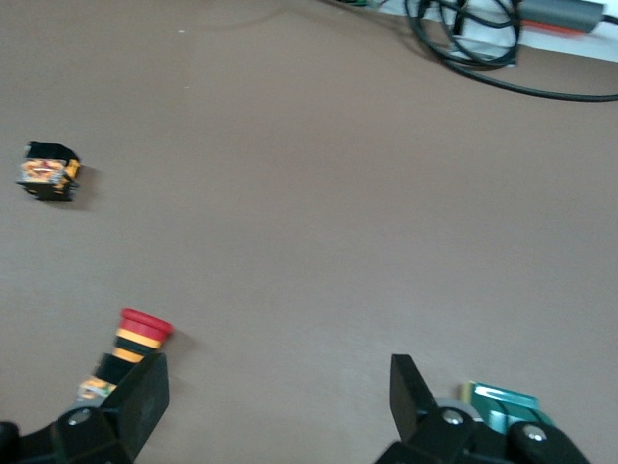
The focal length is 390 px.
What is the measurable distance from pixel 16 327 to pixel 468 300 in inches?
13.91

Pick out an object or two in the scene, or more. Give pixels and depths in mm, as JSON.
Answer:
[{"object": "switch", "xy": [503, 403], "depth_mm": 243}]

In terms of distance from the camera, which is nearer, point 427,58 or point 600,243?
point 600,243

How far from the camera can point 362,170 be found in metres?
0.367

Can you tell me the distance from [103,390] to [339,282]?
18.4 centimetres

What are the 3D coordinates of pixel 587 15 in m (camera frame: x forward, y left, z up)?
(0.454, -0.329, 0.255)

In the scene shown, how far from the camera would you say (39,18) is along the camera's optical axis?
1.480ft

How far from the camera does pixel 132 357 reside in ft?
0.859

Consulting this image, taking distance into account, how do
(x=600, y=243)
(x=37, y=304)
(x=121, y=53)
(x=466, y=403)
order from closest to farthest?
1. (x=466, y=403)
2. (x=37, y=304)
3. (x=600, y=243)
4. (x=121, y=53)

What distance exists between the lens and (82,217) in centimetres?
33.6

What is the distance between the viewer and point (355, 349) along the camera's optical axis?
292mm

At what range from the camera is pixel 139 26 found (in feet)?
1.478

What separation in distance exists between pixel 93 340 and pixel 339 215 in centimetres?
22.0

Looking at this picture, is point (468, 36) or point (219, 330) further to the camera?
point (468, 36)

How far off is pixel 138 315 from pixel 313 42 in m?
0.351

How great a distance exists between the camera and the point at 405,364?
0.454 ft

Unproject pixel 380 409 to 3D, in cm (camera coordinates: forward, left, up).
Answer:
(27.3, -5.1, -12.7)

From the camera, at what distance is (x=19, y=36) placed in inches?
17.20
